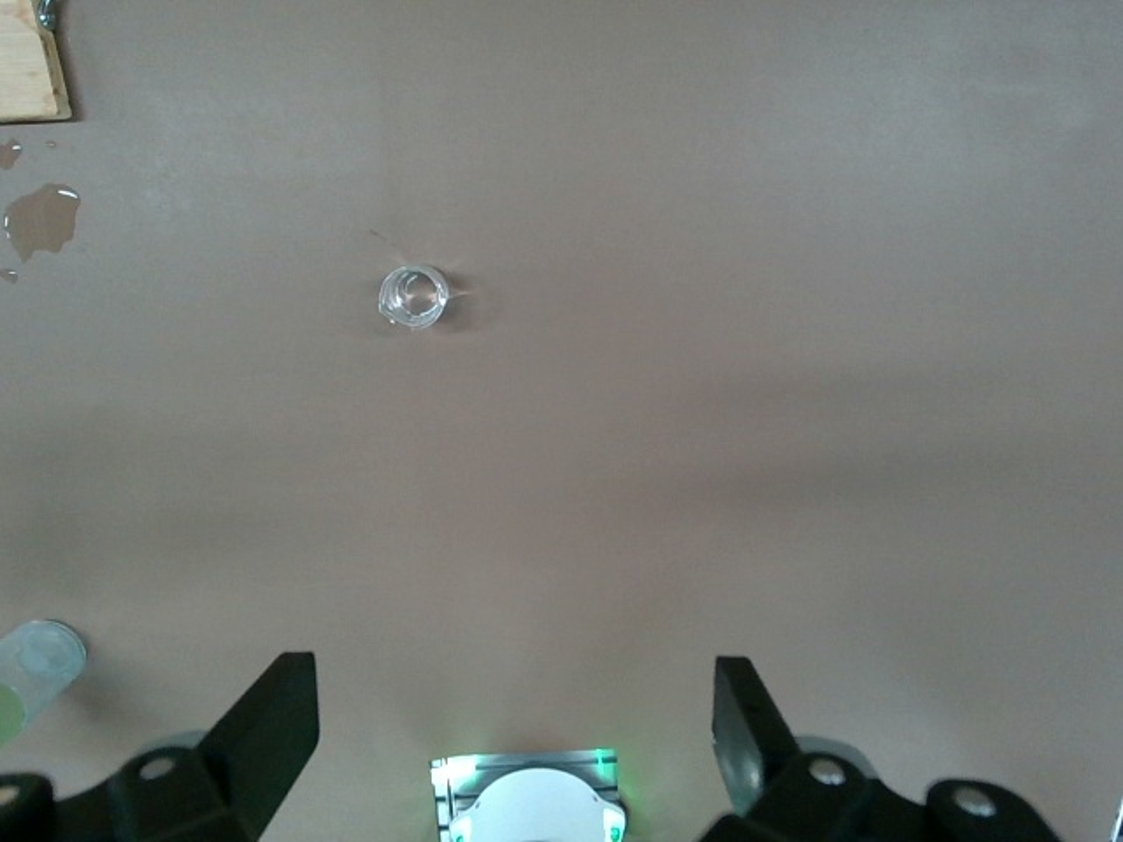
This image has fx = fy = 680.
Lengthwise, the small puddle at (41, 220) comes in at around 7cm.
